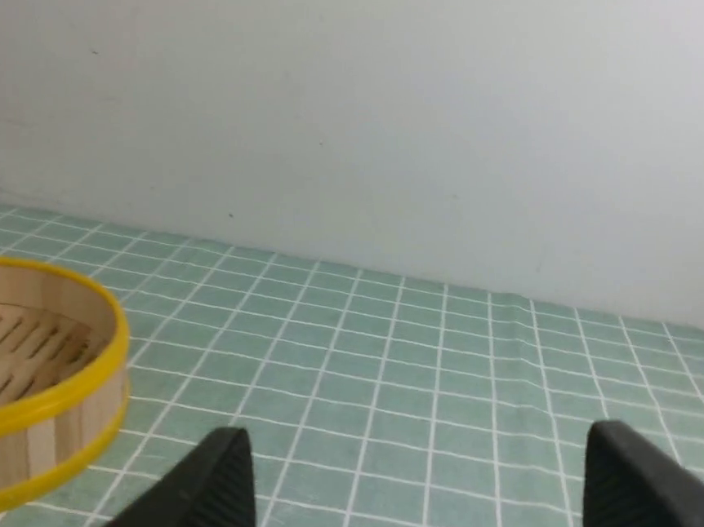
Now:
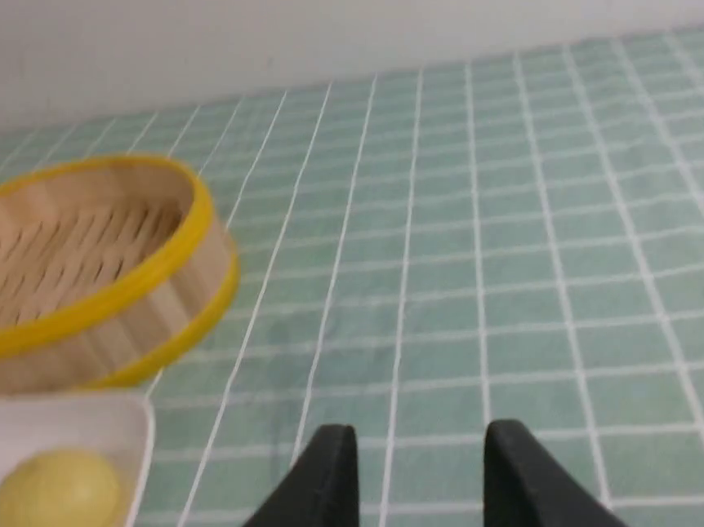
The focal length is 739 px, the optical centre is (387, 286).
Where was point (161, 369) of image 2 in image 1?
[4, 511]
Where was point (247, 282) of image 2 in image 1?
[126, 434]
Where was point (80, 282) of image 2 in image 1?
out of view
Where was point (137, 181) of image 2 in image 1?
[57, 298]
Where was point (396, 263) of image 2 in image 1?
[279, 459]
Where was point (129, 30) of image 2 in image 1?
[104, 146]
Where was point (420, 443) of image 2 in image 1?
out of view
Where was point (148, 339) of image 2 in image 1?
[6, 476]
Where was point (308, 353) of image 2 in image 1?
out of view
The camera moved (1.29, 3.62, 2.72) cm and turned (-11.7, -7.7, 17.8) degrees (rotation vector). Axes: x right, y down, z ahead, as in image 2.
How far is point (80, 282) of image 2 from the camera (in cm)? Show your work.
Match in image 1: out of view, so can't triangulate
Depth by eye ≈ 48.3 cm
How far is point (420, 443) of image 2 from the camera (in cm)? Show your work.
Match in image 1: out of view, so can't triangulate
Depth by eye ≈ 35.8 cm
